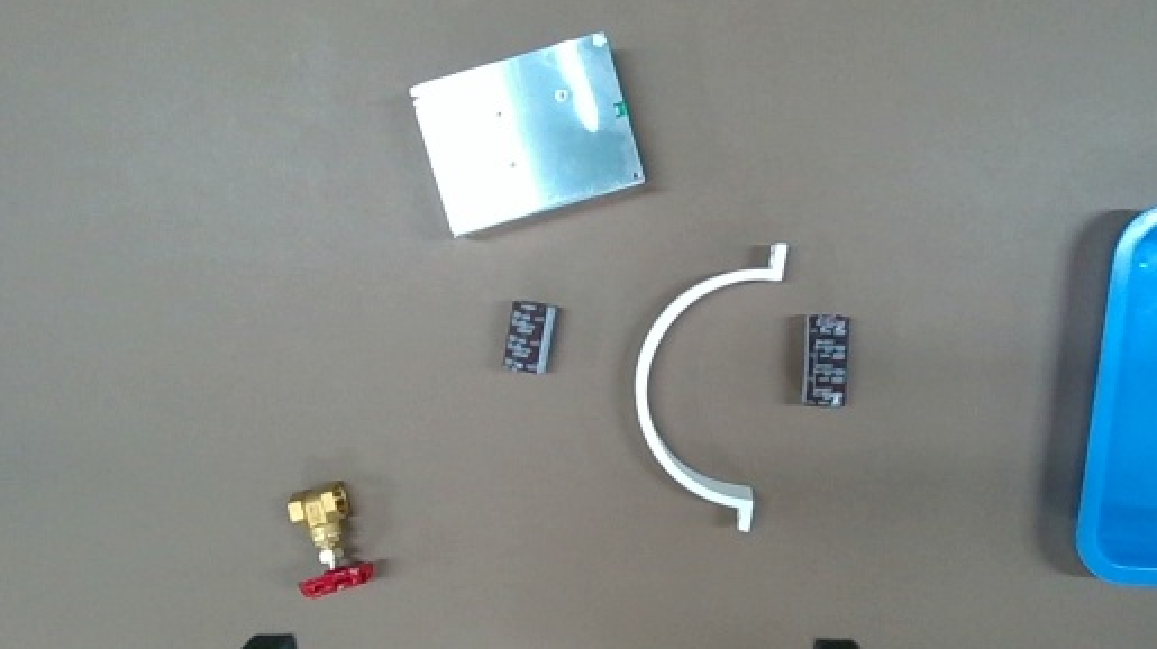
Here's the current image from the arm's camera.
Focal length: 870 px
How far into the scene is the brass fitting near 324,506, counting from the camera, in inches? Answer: Around 23.9 inches
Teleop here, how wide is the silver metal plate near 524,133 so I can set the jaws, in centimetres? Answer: Around 12.9 centimetres
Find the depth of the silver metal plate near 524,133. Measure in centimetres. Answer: Around 56.0 centimetres
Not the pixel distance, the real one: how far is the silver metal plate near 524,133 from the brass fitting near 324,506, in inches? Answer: Around 11.4 inches
